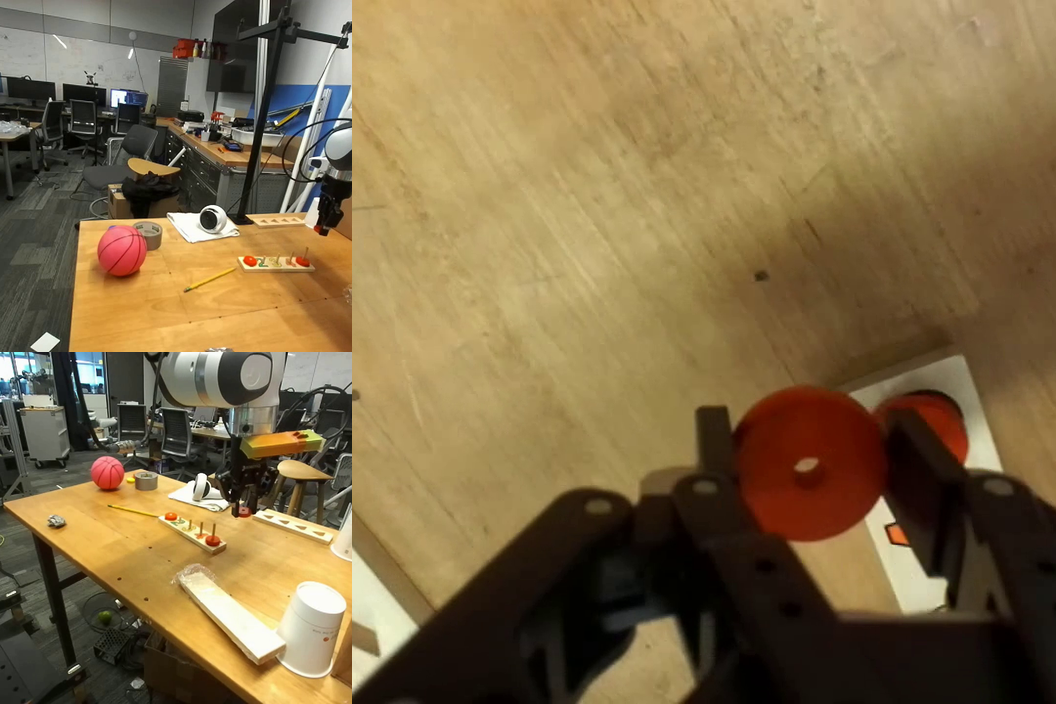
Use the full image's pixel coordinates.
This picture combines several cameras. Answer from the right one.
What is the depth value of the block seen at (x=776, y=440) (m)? 0.164 m.
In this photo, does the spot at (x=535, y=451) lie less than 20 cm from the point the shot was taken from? Nope.
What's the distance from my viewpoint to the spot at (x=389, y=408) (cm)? I'd say 28.6 cm.
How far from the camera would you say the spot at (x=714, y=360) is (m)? It's about 0.272 m away.
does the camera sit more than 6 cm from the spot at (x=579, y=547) Yep.
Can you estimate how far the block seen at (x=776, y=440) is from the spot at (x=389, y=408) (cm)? Just about 18.9 cm.
